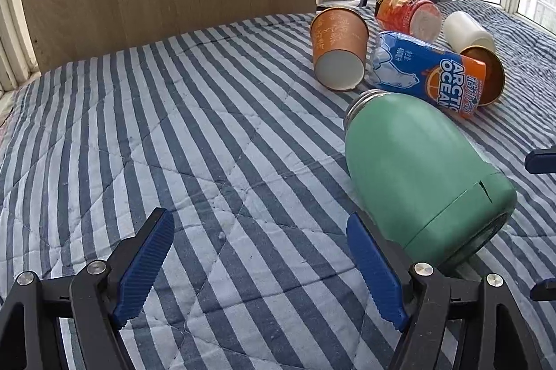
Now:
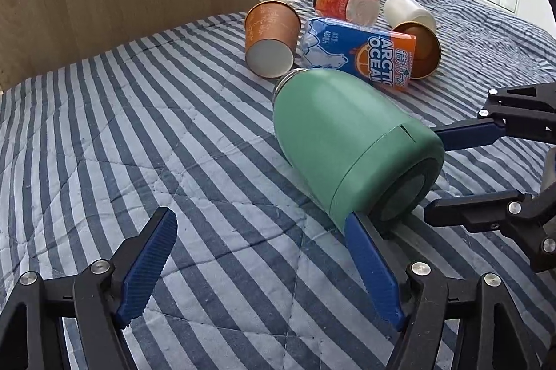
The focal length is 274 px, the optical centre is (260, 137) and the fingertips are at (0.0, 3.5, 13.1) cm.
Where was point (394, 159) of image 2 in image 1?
[475, 218]
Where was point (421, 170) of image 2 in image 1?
[494, 223]
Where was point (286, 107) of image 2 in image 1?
[363, 133]
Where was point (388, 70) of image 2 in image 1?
[457, 96]
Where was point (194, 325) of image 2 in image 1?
[256, 362]
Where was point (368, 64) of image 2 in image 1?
[438, 87]
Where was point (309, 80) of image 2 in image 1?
[387, 106]
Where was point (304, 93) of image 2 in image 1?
[382, 121]
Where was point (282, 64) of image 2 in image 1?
[352, 78]
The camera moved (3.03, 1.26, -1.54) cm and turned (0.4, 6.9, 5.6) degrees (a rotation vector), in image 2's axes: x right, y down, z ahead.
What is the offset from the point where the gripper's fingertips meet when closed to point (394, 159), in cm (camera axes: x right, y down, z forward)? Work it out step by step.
Same point in image 1: (475, 218)
Lens distortion: too large to triangulate
Estimated depth: about 11.2 cm
Right of the camera: about 6.0 cm
Down from the camera: about 1.0 cm
From the fingertips = (right, down, depth) - fingertips = (6.0, 1.0, 11.2) - (0.0, 3.5, 13.1) = (6.0, -2.5, -1.9) cm
Would closing now pinch that exact spot? no
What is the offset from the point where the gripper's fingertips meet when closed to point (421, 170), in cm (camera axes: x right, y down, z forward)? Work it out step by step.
Same point in image 1: (494, 223)
Lens distortion: too large to triangulate
Estimated depth: about 12.1 cm
Right of the camera: about 8.1 cm
Down from the camera: about 1.7 cm
From the fingertips = (right, down, depth) - fingertips = (8.1, 1.7, 12.1) - (0.0, 3.5, 13.1) = (8.1, -1.8, -1.0) cm
Would closing now pinch that exact spot? no
